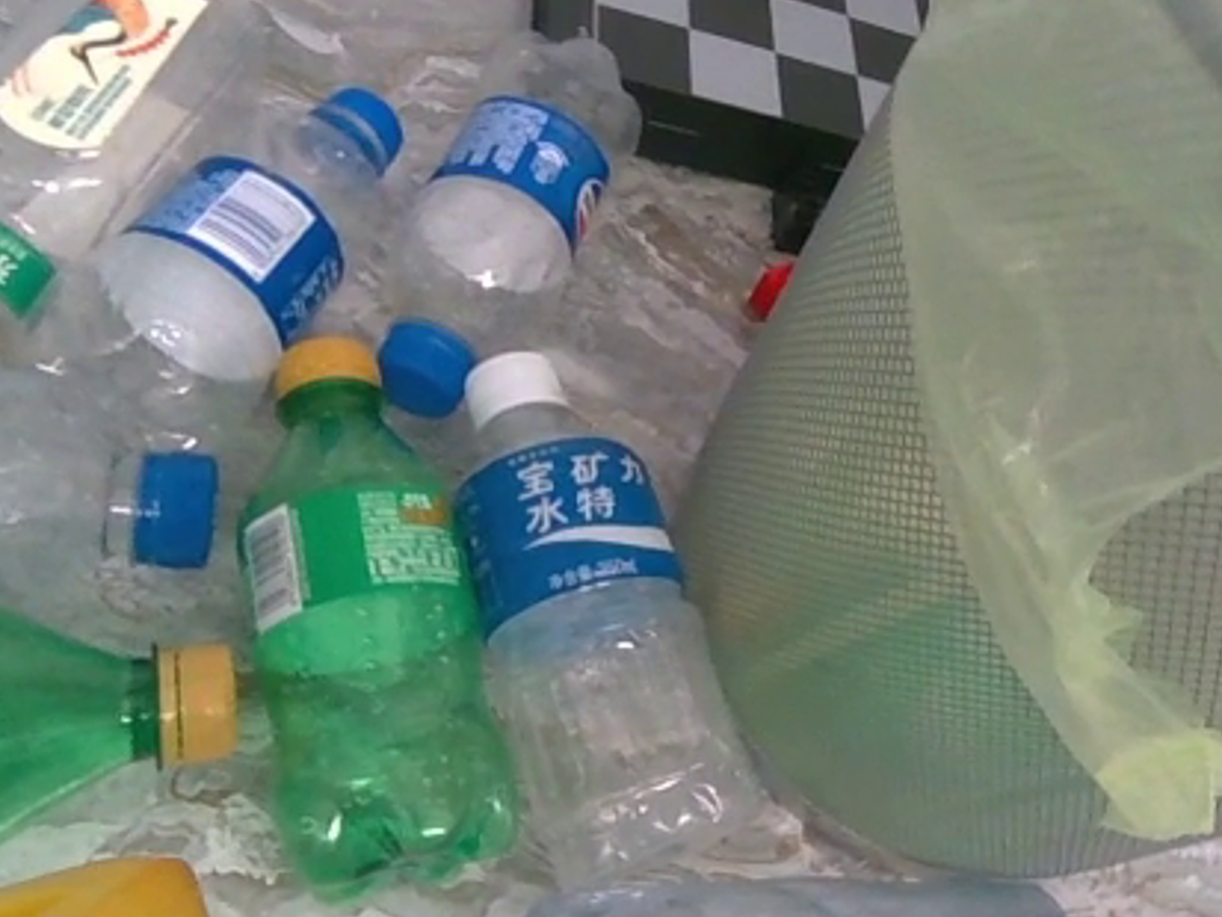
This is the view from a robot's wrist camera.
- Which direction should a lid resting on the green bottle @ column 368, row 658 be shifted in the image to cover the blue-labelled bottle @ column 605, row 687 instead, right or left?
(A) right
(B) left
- A
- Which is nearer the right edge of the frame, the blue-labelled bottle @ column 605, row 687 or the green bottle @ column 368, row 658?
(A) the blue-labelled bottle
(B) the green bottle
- A
